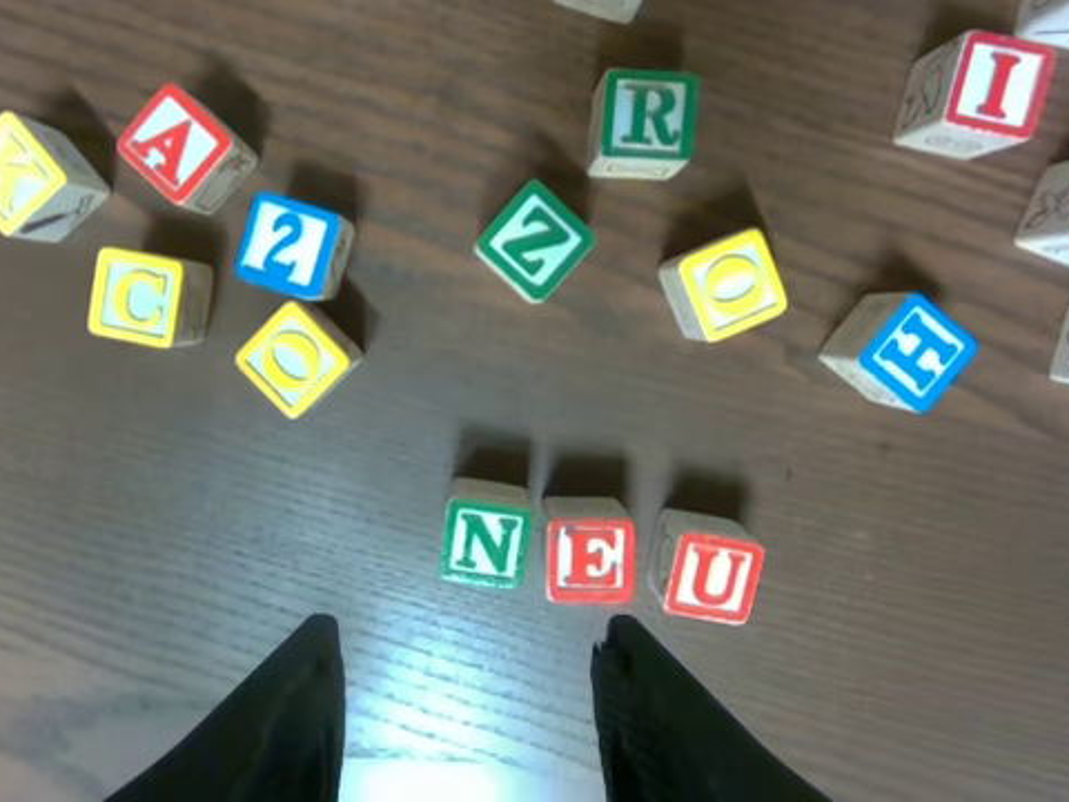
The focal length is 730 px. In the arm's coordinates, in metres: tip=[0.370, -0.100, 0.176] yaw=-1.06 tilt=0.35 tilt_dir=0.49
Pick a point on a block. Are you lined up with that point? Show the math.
Block: at (25, 177)
Spot straight below the gripper: (457, 439)
Gap right in the picture ≈ -0.145 m
Gap up in the picture ≈ 0.091 m
Picture right, in the arm's axes = (cos(yaw), sin(yaw)) = (cos(-1.06), sin(-1.06)) = (0.489, -0.872)
Picture up, in the arm's axes = (-sin(yaw), cos(yaw)) = (0.872, 0.489)
Move = gap right * picture right + gap up * picture up = -0.145 * (0.489, -0.872) + 0.091 * (0.872, 0.489) = (0.008, 0.171) m
Goal = tip + move = (0.370, -0.100) + (0.008, 0.171) = (0.378, 0.071) m
Distance to move = sqrt(0.008^2 + 0.171^2) = 0.171 m
Lined up (within 0.02 m)? 0.171 >= 0.02, so no
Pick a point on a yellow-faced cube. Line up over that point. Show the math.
Yellow-faced cube: at (722, 288)
Spot straight below the gripper: (457, 439)
Gap right in the picture ≈ 0.088 m
Gap up in the picture ≈ 0.056 m
Picture right, in the arm's axes = (cos(yaw), sin(yaw)) = (cos(-1.06), sin(-1.06)) = (0.489, -0.872)
Picture up, in the arm's axes = (-sin(yaw), cos(yaw)) = (0.872, 0.489)
Move = gap right * picture right + gap up * picture up = 0.088 * (0.489, -0.872) + 0.056 * (0.872, 0.489) = (0.092, -0.049) m
Goal = tip + move = (0.370, -0.100) + (0.092, -0.049) = (0.462, -0.149) m
Distance to move = sqrt(0.092^2 + (-0.049)^2) = 0.104 m
Lined up already (within 0.02 m)? 0.104 >= 0.02, so no
